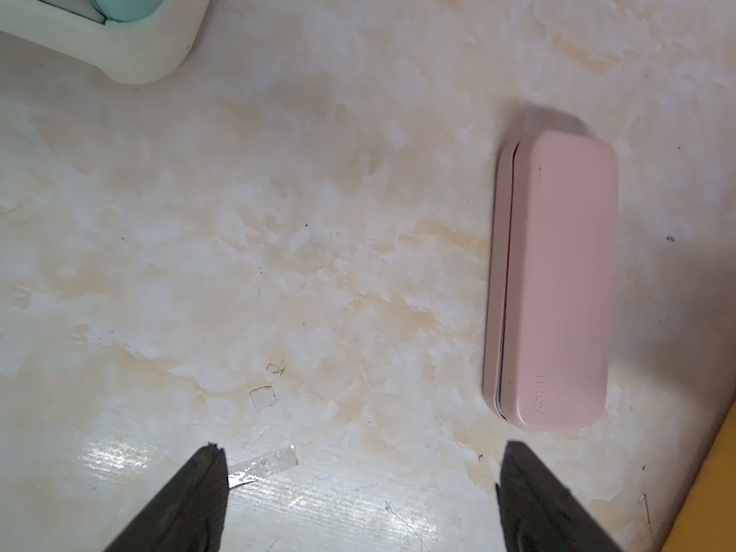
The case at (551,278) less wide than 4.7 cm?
No
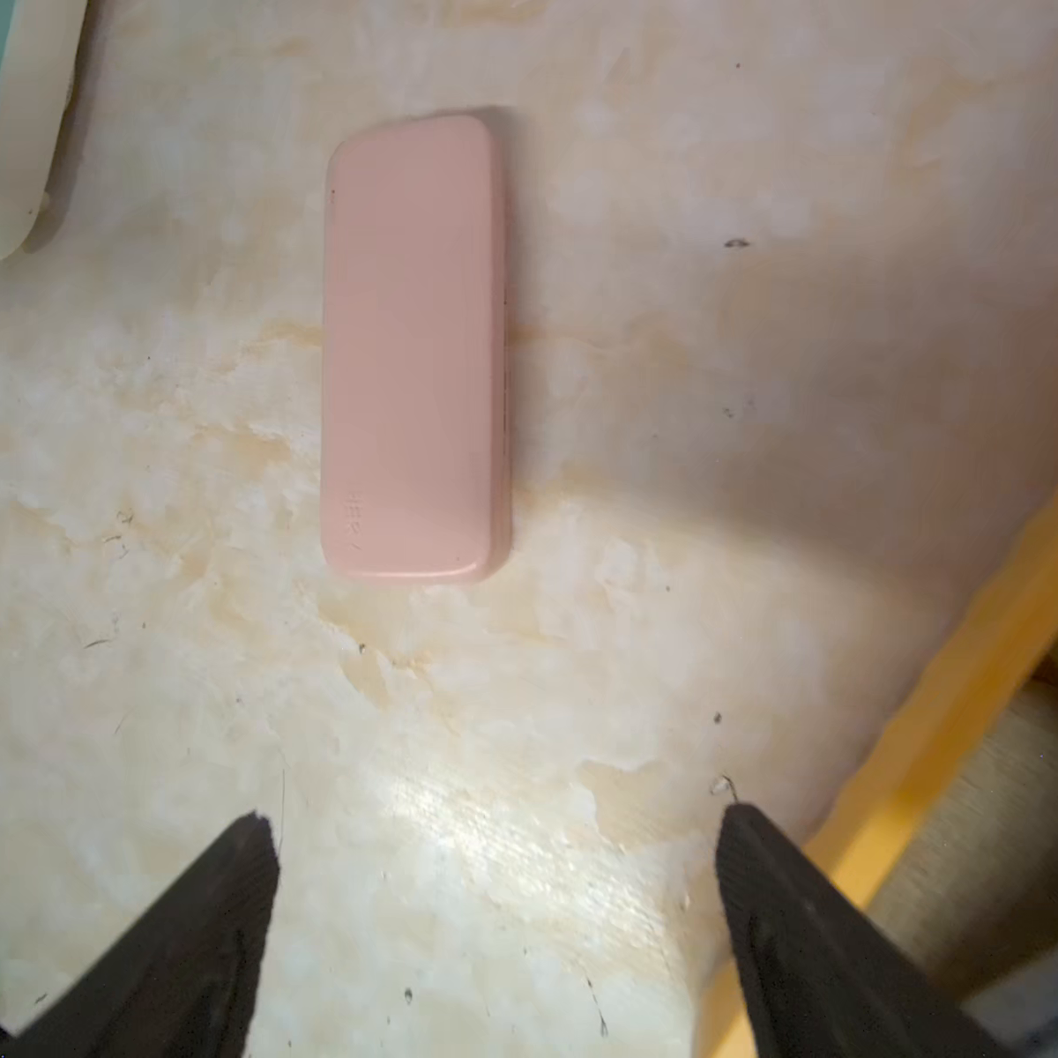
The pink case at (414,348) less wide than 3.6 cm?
No
